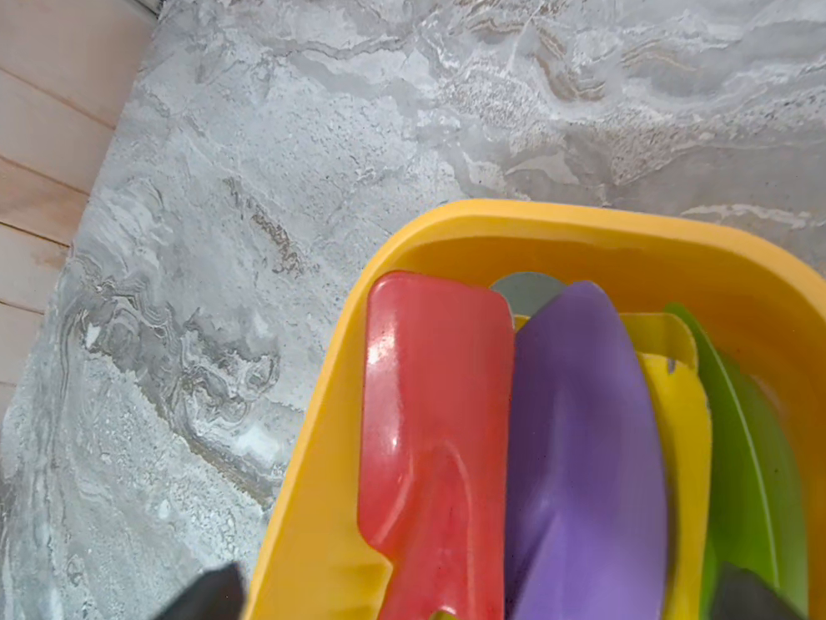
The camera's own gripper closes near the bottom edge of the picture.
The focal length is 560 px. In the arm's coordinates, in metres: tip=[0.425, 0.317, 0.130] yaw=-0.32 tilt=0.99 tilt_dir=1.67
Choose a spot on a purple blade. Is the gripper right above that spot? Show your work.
Purple blade: pixel (560, 556)
Going straight down, the gripper lands at: (580, 584)
Error right in the picture ≈ -0.004 m
Error up in the picture ≈ 0.005 m
Picture right, in the arm's axes = (cos(yaw), sin(yaw)) = (cos(-0.32), sin(-0.32)) = (0.949, -0.315)
Picture up, in the arm's axes = (-sin(yaw), cos(yaw)) = (0.315, 0.949)
Move = error right × picture right + error up × picture up = -0.004 × (0.949, -0.315) + 0.005 × (0.315, 0.949) = (-0.002, 0.006) m
New position = tip + move = (0.425, 0.317) + (-0.002, 0.006) = (0.423, 0.323) m
Length of the move = √((-0.002)² + 0.006²) = 0.006 m
Lined up (within 0.02 m)? 0.006 < 0.02, so yes
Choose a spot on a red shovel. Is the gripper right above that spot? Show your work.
Red shovel: pixel (438, 372)
Going straight down, the gripper lands at: (580, 584)
Error right in the picture ≈ -0.026 m
Error up in the picture ≈ 0.045 m
Picture right, in the arm's axes = (cos(yaw), sin(yaw)) = (cos(-0.32), sin(-0.32)) = (0.949, -0.315)
Picture up, in the arm's axes = (-sin(yaw), cos(yaw)) = (0.315, 0.949)
Move = error right × picture right + error up × picture up = -0.026 × (0.949, -0.315) + 0.045 × (0.315, 0.949) = (-0.010, 0.051) m
New position = tip + move = (0.425, 0.317) + (-0.010, 0.051) = (0.415, 0.368) m
Length of the move = √((-0.010)² + 0.051²) = 0.052 m
Lined up (within 0.02 m)? 0.052 ≥ 0.02, so no
